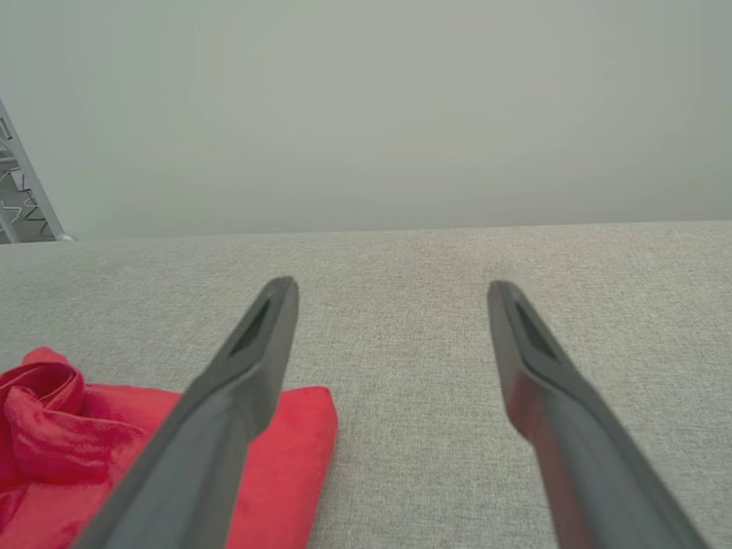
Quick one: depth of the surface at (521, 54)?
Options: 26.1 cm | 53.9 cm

53.9 cm

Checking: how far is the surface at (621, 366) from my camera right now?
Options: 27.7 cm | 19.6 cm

27.7 cm

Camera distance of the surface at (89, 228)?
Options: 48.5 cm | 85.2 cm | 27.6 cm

85.2 cm

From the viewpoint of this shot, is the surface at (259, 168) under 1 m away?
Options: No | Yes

Yes

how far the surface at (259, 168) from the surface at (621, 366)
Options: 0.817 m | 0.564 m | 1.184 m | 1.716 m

0.564 m

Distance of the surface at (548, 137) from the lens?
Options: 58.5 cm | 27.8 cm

58.5 cm

